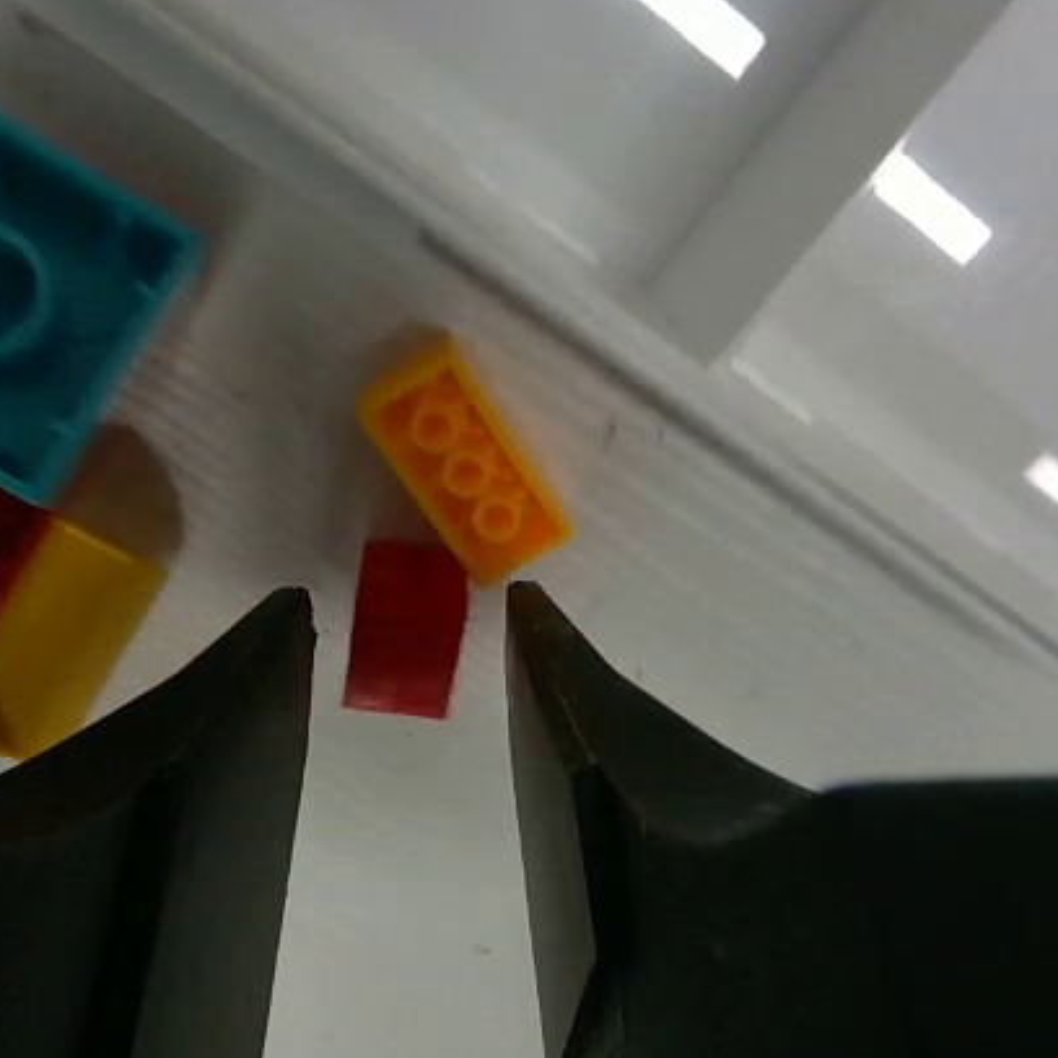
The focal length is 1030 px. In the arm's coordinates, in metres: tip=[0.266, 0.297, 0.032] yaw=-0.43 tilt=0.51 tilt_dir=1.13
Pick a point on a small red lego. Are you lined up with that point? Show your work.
Small red lego: pixel (413, 584)
Spot straight below the gripper: (407, 606)
Error right in the image ≈ 0.001 m
Error up in the image ≈ 0.003 m
Image right, in the arm's axes = (cos(yaw), sin(yaw)) = (cos(-0.43), sin(-0.43)) = (0.909, -0.417)
Image up, in the arm's axes = (-sin(yaw), cos(yaw)) = (0.417, 0.909)
Move = error right × image right + error up × image up = 0.001 × (0.909, -0.417) + 0.003 × (0.417, 0.909) = (0.002, 0.002) m
Target = tip + move = (0.266, 0.297) + (0.002, 0.002) = (0.268, 0.299) m
Length of the move = √(0.002² + 0.002²) = 0.003 m
Lined up (within 0.02 m)? 0.003 < 0.02, so yes
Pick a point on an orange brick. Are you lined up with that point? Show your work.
Orange brick: pixel (429, 416)
Spot straight below the gripper: (407, 606)
Error right in the image ≈ 0.005 m
Error up in the image ≈ 0.028 m
Image right, in the arm's axes = (cos(yaw), sin(yaw)) = (cos(-0.43), sin(-0.43)) = (0.909, -0.417)
Image up, in the arm's axes = (-sin(yaw), cos(yaw)) = (0.417, 0.909)
Move = error right × image right + error up × image up = 0.005 × (0.909, -0.417) + 0.028 × (0.417, 0.909) = (0.016, 0.023) m
Target = tip + move = (0.266, 0.297) + (0.016, 0.023) = (0.282, 0.320) m
Length of the move = √(0.016² + 0.023²) = 0.028 m
Lined up (within 0.02 m)? 0.028 ≥ 0.02, so no
